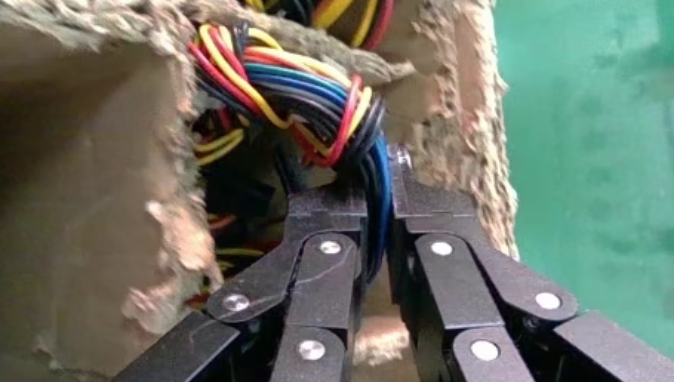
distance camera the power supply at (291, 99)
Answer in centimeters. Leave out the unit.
13.4

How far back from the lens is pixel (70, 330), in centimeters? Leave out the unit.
15.2

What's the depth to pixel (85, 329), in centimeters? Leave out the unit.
14.8

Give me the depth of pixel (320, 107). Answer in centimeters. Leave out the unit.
13.2

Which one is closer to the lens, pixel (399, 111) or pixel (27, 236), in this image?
pixel (27, 236)

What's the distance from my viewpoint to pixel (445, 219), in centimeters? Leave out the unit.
12.7

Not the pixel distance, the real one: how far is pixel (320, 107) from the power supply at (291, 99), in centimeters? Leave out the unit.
0.7

